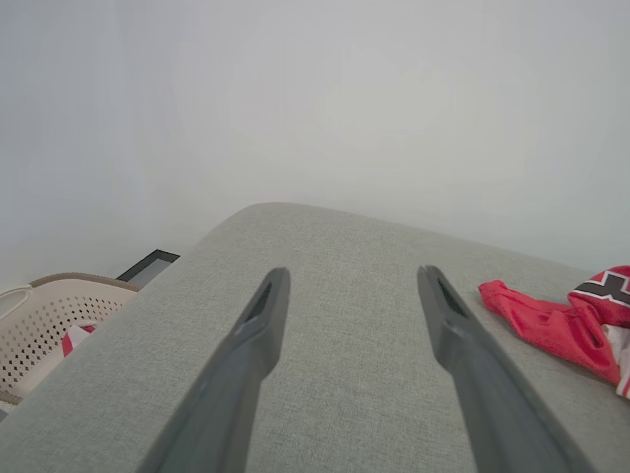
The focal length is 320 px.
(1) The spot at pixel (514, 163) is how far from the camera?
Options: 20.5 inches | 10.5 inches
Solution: 20.5 inches
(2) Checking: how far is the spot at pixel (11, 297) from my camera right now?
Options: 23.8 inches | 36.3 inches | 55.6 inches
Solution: 23.8 inches
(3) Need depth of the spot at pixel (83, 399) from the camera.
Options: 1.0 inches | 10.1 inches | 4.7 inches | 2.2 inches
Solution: 10.1 inches
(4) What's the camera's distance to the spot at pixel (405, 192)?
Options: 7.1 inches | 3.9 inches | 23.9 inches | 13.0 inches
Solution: 23.9 inches
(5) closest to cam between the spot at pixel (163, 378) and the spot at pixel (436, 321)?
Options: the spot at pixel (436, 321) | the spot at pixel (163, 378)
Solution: the spot at pixel (436, 321)
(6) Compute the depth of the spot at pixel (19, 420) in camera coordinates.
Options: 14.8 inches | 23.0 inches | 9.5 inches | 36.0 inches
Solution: 9.5 inches
